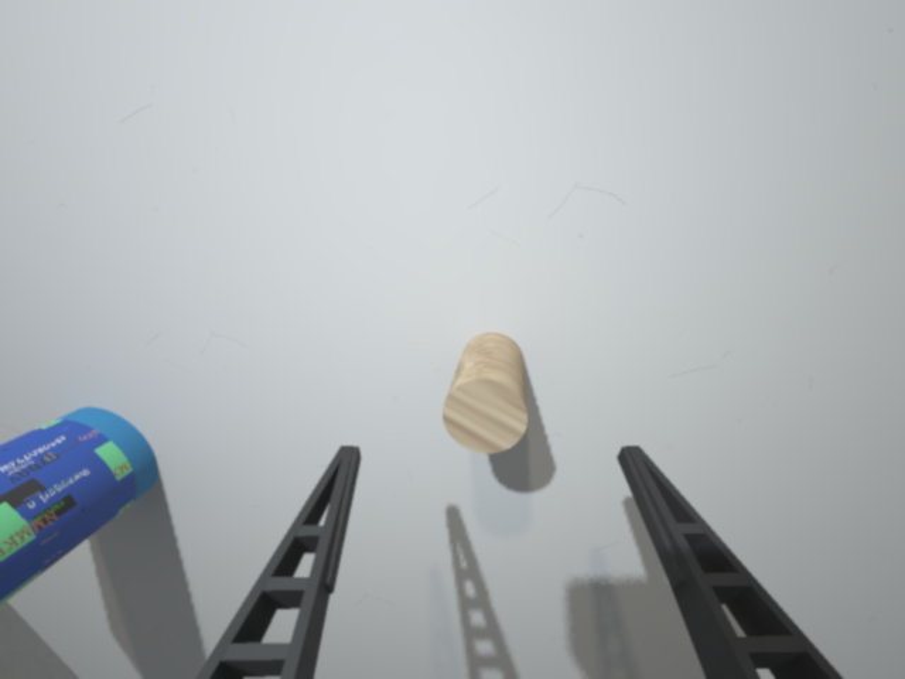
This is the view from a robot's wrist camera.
Would you say the cylinder is less than 4.7 centimeters from the gripper's fingertips? Yes or no?
Yes
Hey, is the point at [832, 500] within 30 centimeters of your fingertips right now? Yes or no?
Yes
The point at [737, 27], left or right of the fingertips, and how much? Use a full sentence.
I need to move sideways to line up with the point at [737, 27], and the move is 8.6 centimeters right.
Am I, at my fingertips, closer than 59 centimeters to the point at [147, 577]? Yes or no?
Yes
How far forward must the end effector still travel before its fingertips draw level with the point at [737, 27]? Use a full sentence.
Depth-wise, along the approach, the point at [737, 27] lies in front of the fingers by 9.0 centimeters.
